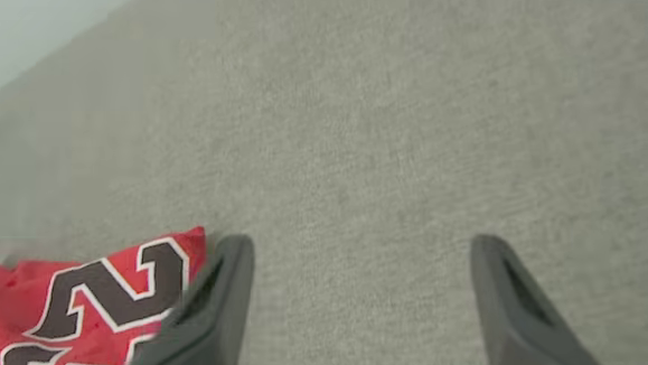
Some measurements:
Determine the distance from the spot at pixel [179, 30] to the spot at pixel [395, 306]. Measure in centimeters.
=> approx. 28.2 cm
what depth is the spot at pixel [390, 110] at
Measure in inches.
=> approx. 10.0 in
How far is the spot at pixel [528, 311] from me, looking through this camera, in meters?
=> approx. 0.085 m
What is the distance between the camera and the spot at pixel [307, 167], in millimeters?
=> approx. 263 mm
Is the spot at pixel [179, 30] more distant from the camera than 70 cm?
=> no
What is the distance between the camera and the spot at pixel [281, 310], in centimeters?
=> approx. 23.5 cm
